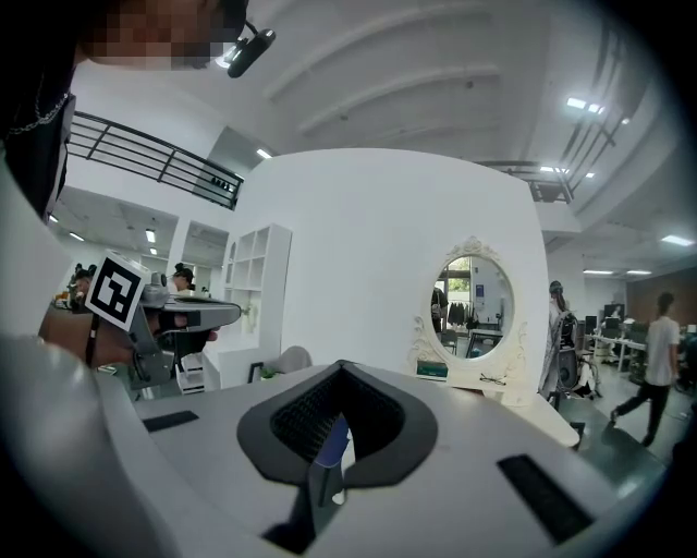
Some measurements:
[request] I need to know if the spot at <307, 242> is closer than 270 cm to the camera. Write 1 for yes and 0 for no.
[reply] 1
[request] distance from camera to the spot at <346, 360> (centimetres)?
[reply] roughly 109.0 cm
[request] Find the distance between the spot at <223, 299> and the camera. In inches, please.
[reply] roughly 68.8 in
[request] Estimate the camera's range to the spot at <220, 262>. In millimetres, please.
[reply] roughly 3594 mm
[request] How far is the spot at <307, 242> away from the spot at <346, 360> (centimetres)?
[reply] roughly 103.9 cm
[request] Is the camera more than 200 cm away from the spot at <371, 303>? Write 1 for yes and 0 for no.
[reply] 0
